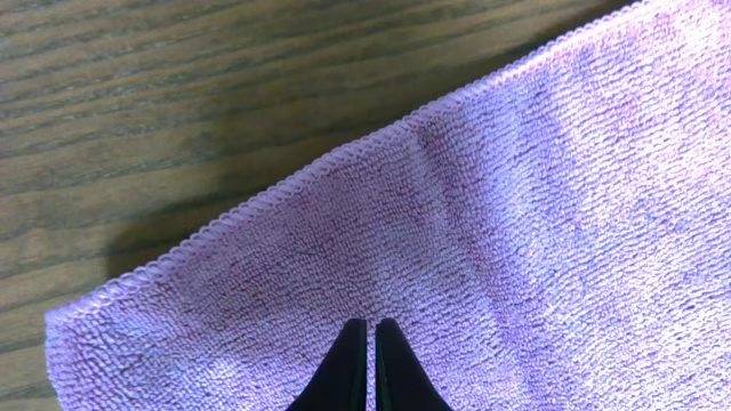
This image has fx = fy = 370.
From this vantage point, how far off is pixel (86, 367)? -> About 10 centimetres
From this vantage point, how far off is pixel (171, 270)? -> About 10 centimetres
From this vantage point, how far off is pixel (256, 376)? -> About 11 centimetres
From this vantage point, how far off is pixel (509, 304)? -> About 11 centimetres
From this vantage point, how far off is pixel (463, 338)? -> About 11 centimetres
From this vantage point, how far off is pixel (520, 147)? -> About 11 centimetres
